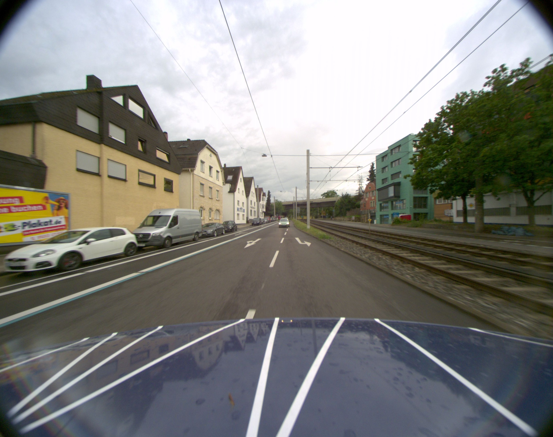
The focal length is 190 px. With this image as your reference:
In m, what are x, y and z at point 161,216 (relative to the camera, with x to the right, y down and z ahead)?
(-7.37, -0.27, 12.34)

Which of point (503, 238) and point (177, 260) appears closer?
point (177, 260)

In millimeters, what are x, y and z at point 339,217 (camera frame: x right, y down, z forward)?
(24023, -1136, 75245)

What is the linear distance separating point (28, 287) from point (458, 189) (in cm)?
2921

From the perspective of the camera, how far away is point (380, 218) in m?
50.7

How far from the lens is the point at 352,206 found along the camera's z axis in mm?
70054

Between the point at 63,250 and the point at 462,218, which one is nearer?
the point at 63,250

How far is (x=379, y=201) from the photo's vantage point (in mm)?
50900

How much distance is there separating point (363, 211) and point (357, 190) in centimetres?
1304

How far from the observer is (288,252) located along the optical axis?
31.0ft

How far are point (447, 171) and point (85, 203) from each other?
30163mm

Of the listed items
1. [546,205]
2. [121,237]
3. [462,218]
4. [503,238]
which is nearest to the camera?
[121,237]

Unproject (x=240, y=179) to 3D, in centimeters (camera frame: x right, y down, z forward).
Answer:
(-866, -954, 4551)

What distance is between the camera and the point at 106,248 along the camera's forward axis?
8.13 metres

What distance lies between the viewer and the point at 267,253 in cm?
946

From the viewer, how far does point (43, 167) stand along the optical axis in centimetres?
1029

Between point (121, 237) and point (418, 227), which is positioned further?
point (418, 227)

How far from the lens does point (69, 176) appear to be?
38.1 ft

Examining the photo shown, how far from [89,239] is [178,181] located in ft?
51.2

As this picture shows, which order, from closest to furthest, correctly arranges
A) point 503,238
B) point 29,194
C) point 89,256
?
point 89,256 < point 29,194 < point 503,238

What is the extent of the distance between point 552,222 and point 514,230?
8286 mm

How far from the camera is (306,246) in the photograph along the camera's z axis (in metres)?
11.0

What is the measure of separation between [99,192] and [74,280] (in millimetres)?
10135
